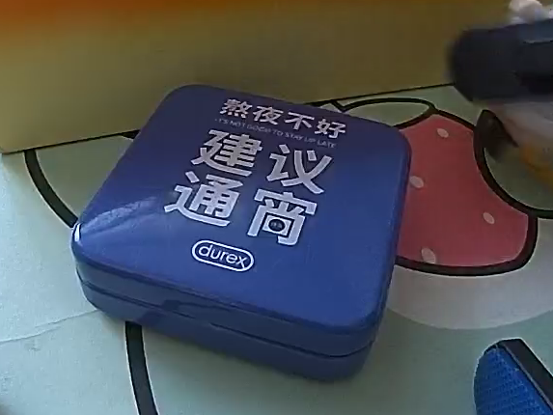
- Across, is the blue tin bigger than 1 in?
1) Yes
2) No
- 1
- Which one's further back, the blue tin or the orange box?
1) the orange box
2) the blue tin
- 1
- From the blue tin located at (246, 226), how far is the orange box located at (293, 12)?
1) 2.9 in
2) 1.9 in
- 1
